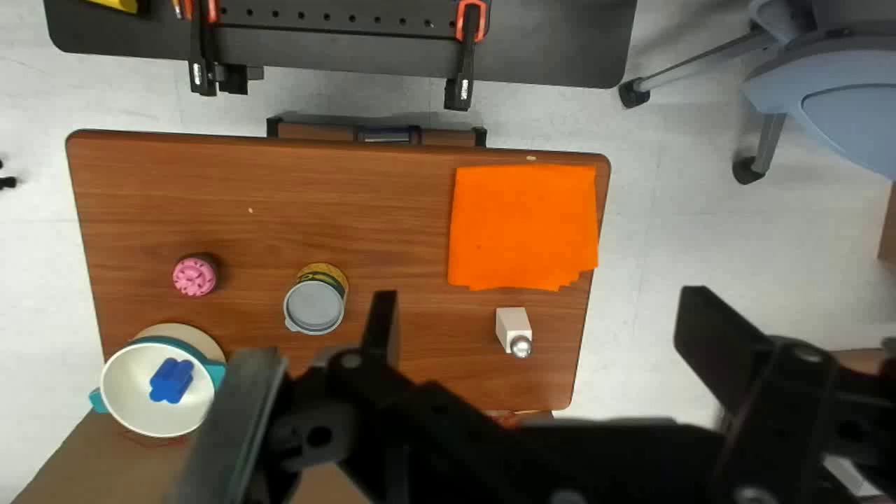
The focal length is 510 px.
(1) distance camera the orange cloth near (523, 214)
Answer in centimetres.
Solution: 59.6 centimetres
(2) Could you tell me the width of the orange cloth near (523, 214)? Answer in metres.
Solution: 0.174 metres
